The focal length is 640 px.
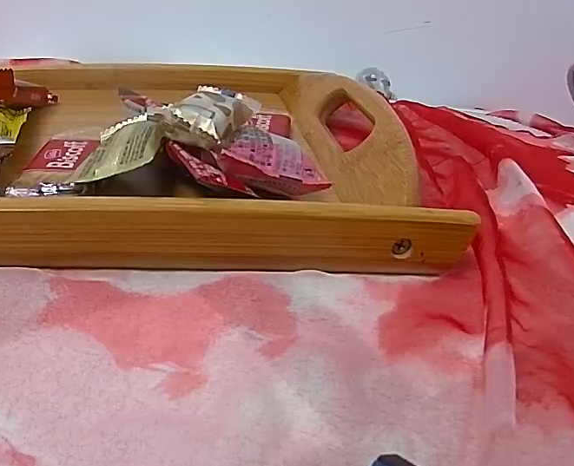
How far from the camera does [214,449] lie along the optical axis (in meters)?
0.16

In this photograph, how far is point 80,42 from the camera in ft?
2.04

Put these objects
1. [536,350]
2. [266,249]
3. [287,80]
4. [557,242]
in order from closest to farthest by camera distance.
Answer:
[536,350] → [266,249] → [557,242] → [287,80]

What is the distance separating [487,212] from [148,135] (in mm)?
161

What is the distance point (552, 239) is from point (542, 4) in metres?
0.41

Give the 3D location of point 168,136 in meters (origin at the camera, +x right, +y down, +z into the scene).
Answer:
(-0.050, -0.042, 0.273)

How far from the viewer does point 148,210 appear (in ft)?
0.73

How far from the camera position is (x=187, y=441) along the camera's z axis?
0.16 m

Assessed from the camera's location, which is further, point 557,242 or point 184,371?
point 557,242

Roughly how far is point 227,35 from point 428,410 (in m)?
0.51

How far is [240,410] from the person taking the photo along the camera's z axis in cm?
17.5

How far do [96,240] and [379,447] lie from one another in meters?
0.12

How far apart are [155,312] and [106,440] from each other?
0.193 ft

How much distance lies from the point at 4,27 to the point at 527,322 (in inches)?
23.39

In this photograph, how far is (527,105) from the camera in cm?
64.2

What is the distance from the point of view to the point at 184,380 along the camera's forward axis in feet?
0.60

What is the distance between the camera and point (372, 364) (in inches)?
7.83

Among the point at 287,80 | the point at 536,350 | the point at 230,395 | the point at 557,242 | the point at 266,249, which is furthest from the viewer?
the point at 287,80

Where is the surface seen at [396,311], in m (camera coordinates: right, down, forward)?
(0.039, 0.027, 0.227)

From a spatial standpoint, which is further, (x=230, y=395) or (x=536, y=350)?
(x=536, y=350)

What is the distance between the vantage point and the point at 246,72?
45.1cm

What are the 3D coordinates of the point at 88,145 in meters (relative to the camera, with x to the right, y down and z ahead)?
(-0.096, -0.044, 0.304)
